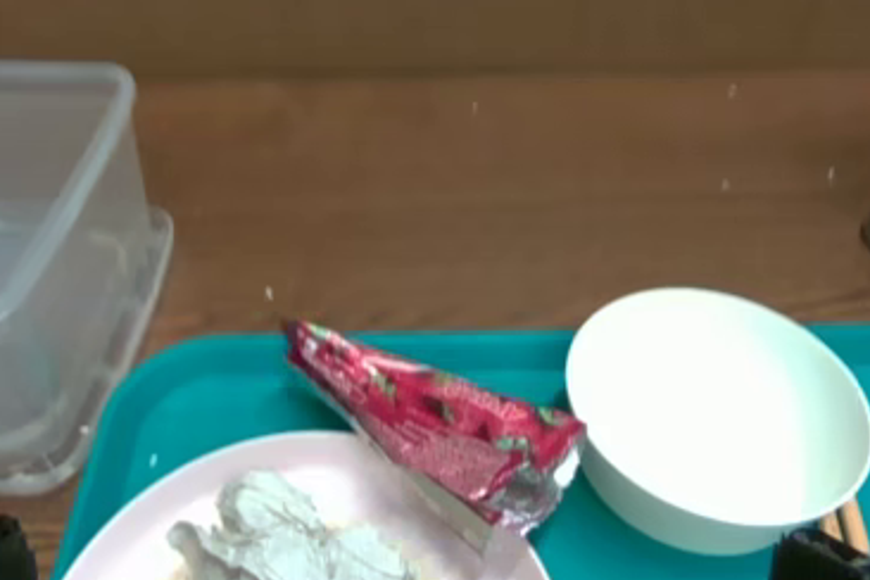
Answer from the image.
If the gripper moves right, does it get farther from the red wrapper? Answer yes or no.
no

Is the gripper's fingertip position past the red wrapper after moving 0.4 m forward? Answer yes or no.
yes

